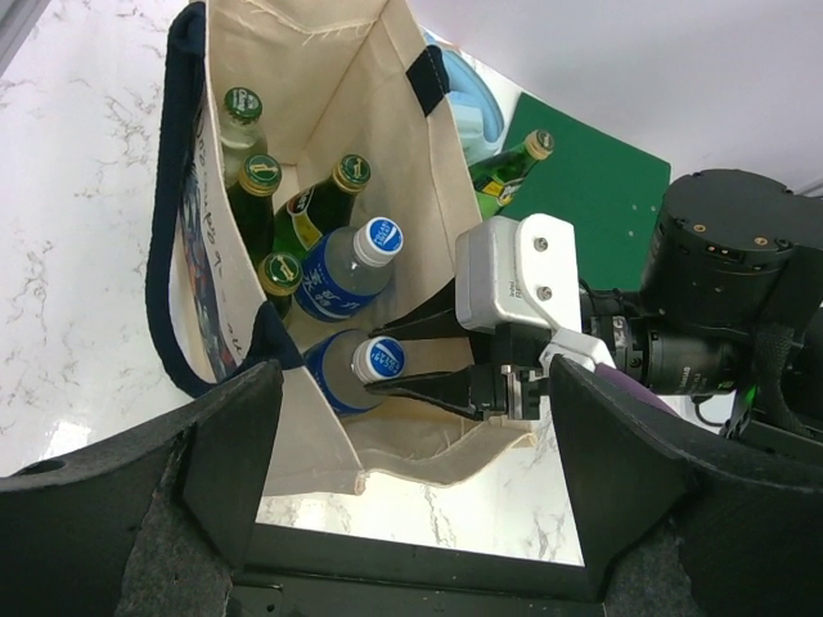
### Identify the one closer to the camera: the canvas bag at (347, 77) or the green binder at (598, 183).
canvas bag

### Does the green bottle cap at (241, 102) stretch wider than 4 centimetres? (yes/no)
no

